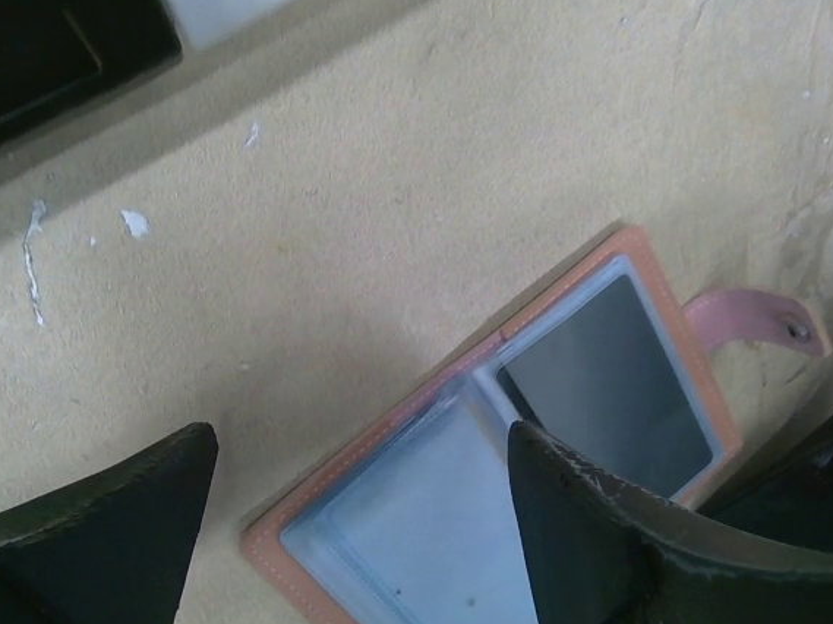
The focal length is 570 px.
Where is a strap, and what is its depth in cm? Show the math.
Pixel: (757, 317)
Edges: (686, 318), (818, 324)
Span in pixels = √((818 - 686)² + (324 - 318)²) = 132 px
Actual span ≈ 4.0 cm
Depth = focal length · actual span / span in pixels = 570 · 4.0 / 132 = 17.3 cm
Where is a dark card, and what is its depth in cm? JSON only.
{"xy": [603, 384], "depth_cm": 18.5}
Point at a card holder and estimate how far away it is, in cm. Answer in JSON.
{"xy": [355, 488], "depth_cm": 16.6}
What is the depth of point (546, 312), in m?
0.18
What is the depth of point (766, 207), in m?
0.20
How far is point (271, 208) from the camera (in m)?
0.15
